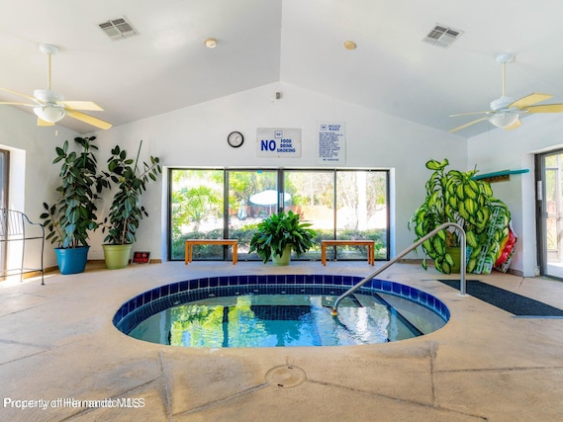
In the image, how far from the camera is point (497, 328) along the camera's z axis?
239 cm

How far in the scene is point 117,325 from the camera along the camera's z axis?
2.80 meters

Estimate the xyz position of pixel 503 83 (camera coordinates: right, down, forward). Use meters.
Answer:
(2.70, -1.55, 3.54)

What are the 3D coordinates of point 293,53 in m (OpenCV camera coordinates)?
(0.19, -2.46, 4.55)

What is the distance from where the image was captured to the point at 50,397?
1487 mm

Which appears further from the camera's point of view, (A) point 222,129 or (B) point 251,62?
(A) point 222,129

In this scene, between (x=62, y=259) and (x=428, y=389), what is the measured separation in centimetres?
507

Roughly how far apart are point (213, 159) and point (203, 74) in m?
1.50

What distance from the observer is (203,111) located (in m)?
5.54

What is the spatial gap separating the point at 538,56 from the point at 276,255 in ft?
14.0

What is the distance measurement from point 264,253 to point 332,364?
337cm

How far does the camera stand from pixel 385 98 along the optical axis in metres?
5.03

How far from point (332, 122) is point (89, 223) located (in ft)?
15.0

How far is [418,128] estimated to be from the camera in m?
5.63

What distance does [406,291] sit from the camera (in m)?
3.84

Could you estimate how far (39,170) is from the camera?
4.57 meters

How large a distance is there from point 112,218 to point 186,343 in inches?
130

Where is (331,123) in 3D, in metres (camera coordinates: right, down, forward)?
(0.97, -1.69, 5.59)

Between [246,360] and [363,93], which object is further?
[363,93]

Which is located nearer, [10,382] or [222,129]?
[10,382]

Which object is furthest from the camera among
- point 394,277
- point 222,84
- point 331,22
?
point 222,84

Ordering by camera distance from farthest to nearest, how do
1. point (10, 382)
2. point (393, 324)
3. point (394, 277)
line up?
point (394, 277), point (393, 324), point (10, 382)

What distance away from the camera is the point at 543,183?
441 centimetres
